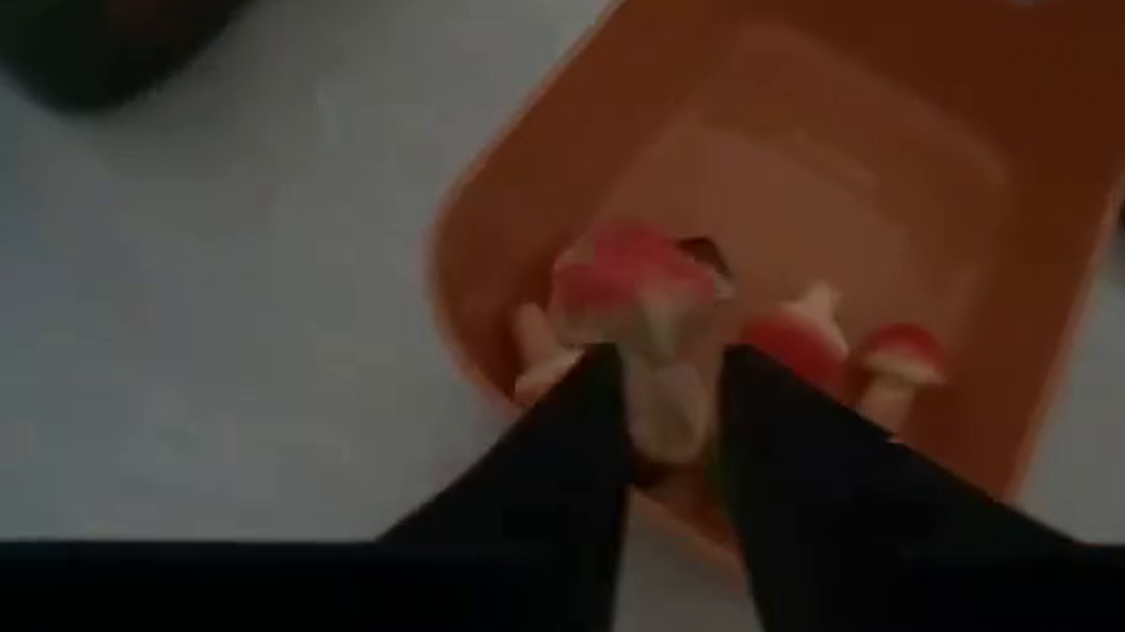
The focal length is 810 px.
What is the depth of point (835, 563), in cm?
6.5
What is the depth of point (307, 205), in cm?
24.4
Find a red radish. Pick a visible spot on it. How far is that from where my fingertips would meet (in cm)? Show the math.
Where the fingertips would meet: pixel (679, 376), depth ≈ 10.9 cm
Red radish: pixel (902, 354), depth ≈ 22.4 cm
Ahead = object depth − fingertip depth = 22.4 − 10.9 = 11.5 cm
Right of the fingertips ≈ 7.3 cm
Down from the fingertips ≈ 1.3 cm
Straight-line distance = √(ahead² + right² + down²) = √(11.5² + 7.3² + 1.3²) = 13.7 cm
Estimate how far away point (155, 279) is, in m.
0.23
